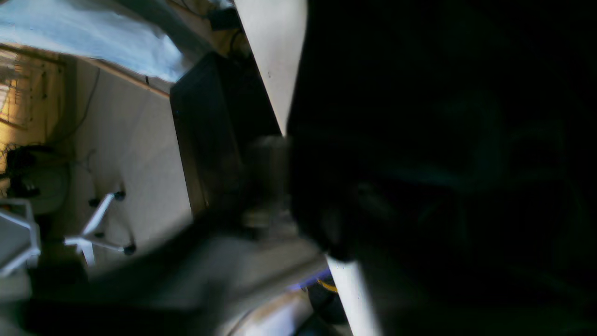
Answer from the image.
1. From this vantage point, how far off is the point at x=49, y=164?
approx. 199 cm
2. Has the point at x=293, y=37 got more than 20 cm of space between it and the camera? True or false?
true
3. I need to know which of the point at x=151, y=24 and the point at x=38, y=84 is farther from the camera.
the point at x=38, y=84
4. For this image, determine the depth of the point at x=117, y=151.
approx. 171 cm
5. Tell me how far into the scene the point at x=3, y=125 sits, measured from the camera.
approx. 248 cm
